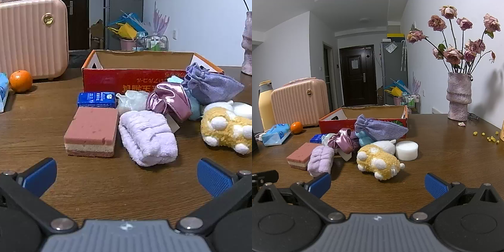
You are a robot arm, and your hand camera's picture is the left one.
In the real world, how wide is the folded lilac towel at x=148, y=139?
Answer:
7.0cm
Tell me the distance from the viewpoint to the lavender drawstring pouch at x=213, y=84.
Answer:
36.2cm
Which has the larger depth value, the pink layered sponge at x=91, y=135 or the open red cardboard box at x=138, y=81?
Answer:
the open red cardboard box
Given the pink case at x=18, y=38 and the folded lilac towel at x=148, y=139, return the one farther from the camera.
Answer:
the pink case
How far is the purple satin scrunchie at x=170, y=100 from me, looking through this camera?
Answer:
32.7cm
